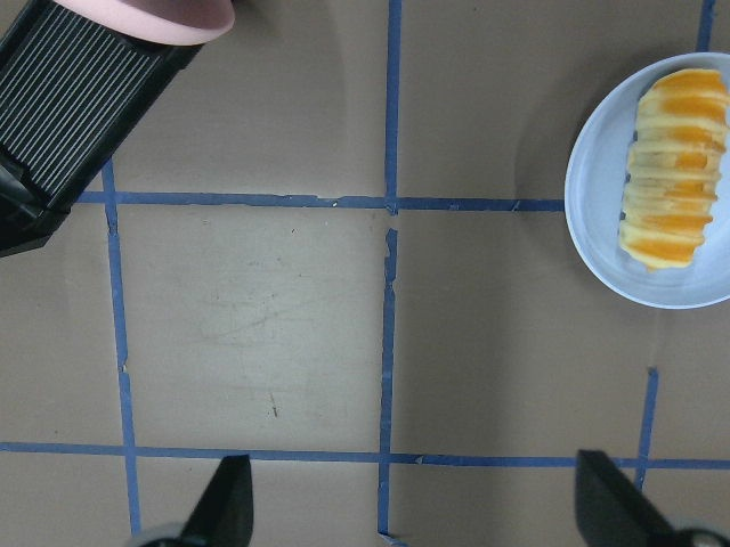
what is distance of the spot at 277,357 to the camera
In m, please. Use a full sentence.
Measured from the camera, the spot at 277,357 is 0.475 meters away.

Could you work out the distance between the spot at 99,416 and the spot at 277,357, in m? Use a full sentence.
A string stretched from the spot at 99,416 to the spot at 277,357 would measure 0.178 meters.

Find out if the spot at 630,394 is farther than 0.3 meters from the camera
Yes

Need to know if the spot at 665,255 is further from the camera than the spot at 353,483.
No

